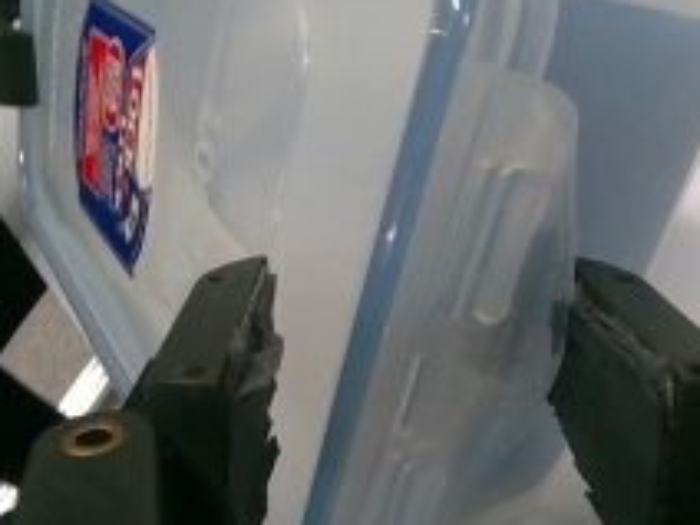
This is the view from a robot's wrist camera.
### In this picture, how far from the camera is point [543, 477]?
about 15.8 centimeters

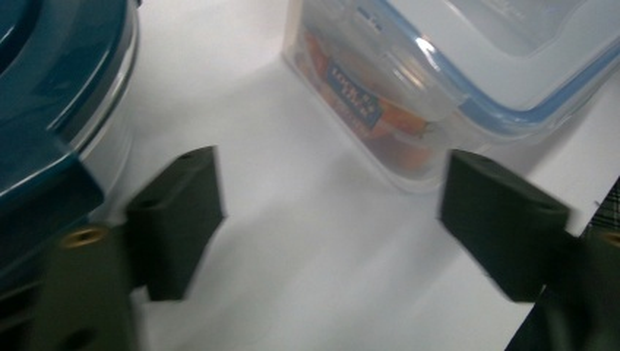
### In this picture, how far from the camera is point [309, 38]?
about 15.5 centimeters

